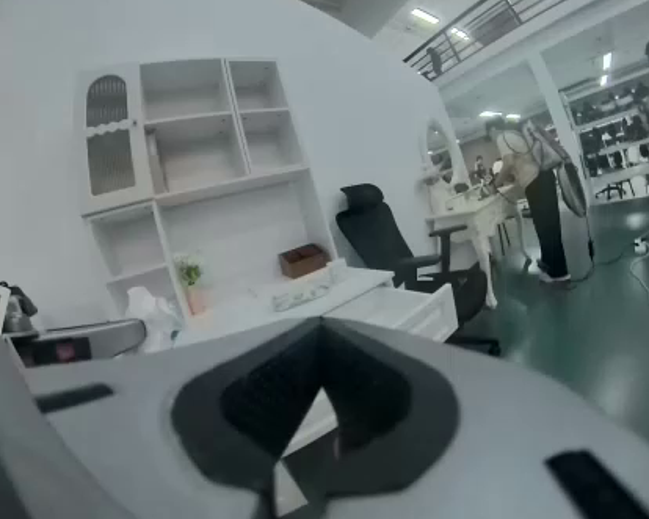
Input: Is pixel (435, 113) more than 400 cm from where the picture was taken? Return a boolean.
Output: false
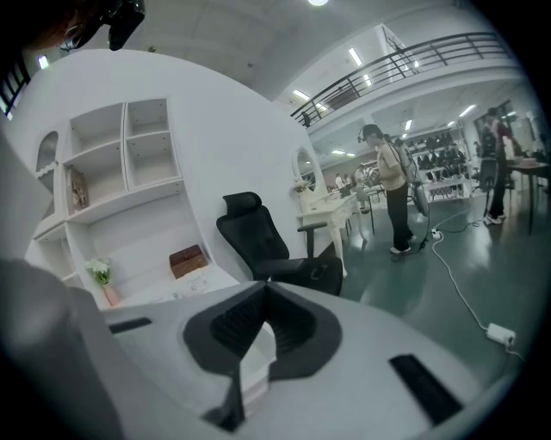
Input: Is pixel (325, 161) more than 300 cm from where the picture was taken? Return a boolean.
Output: true
